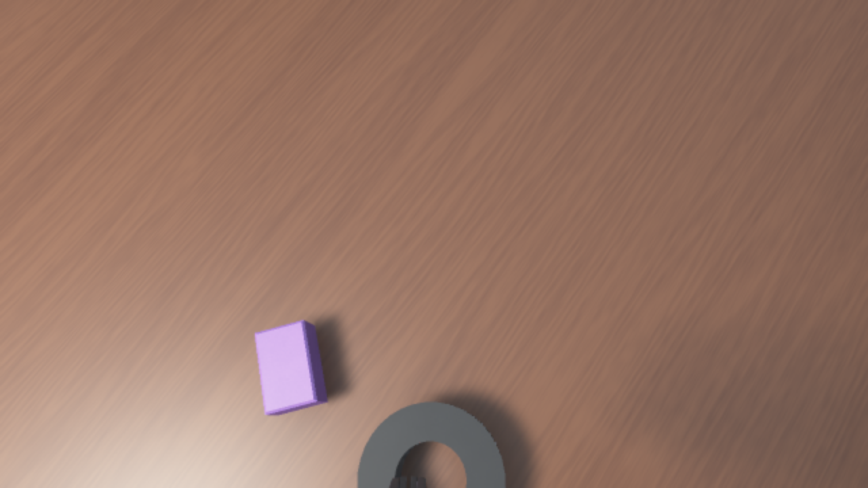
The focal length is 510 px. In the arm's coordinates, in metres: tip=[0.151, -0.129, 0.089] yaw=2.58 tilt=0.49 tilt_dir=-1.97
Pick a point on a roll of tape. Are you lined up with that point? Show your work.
Roll of tape: at (430, 429)
Spot straight below the gripper: (444, 455)
Error right in the picture ≈ -0.005 m
Error up in the picture ≈ 0.013 m
Picture right, in the arm's axes = (cos(yaw), sin(yaw)) = (cos(2.58), sin(2.58)) = (-0.846, 0.533)
Picture up, in the arm's axes = (-sin(yaw), cos(yaw)) = (-0.533, -0.846)
Move = error right × picture right + error up × picture up = -0.005 × (-0.846, 0.533) + 0.013 × (-0.533, -0.846) = (-0.003, -0.014) m
Target = tip + move = (0.151, -0.129) + (-0.003, -0.014) = (0.148, -0.143) m
Length of the move = √((-0.003)² + (-0.014)²) = 0.014 m
Lined up (within 0.02 m)? 0.014 < 0.02, so yes
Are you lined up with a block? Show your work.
Block: at (290, 368)
Spot straight below the gripper: (444, 455)
Error right in the picture ≈ -0.073 m
Error up in the picture ≈ 0.041 m
Picture right, in the arm's axes = (cos(yaw), sin(yaw)) = (cos(2.58), sin(2.58)) = (-0.846, 0.533)
Picture up, in the arm's axes = (-sin(yaw), cos(yaw)) = (-0.533, -0.846)
Move = error right × picture right + error up × picture up = -0.073 × (-0.846, 0.533) + 0.041 × (-0.533, -0.846) = (0.040, -0.074) m
Target = tip + move = (0.151, -0.129) + (0.040, -0.074) = (0.191, -0.203) m
Length of the move = √(0.040² + (-0.074)²) = 0.084 m
Lined up (within 0.02 m)? 0.084 ≥ 0.02, so no
